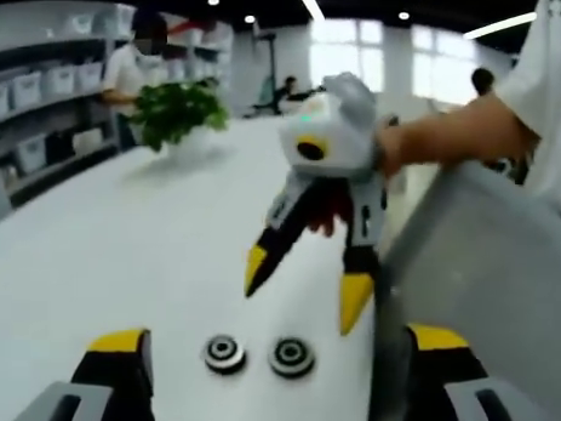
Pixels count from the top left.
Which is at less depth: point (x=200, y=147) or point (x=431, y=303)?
Should be point (x=431, y=303).
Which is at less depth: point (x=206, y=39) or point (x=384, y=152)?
Should be point (x=384, y=152).
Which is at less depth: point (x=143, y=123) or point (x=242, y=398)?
Should be point (x=242, y=398).
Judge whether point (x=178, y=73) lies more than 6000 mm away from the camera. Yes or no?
no
